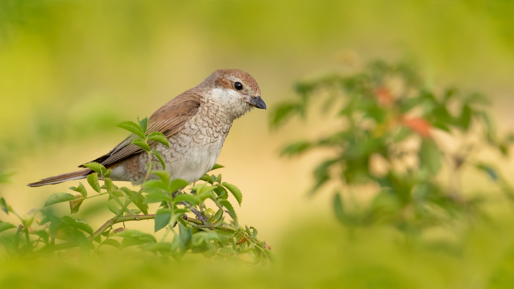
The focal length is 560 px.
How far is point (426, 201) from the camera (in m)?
0.373
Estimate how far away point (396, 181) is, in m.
0.402
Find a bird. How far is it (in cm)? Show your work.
Position in the image: (183, 130)
Edge pixels: (29, 186), (257, 87)
Size in the image = √((257 - 29)² + (186 - 87)²) = 249 px
Real size ≈ 16.2 cm
Distance = focal length × real size / size in the image = 560 × 16.2 / 249 = 36.4 cm
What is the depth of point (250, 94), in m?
0.365
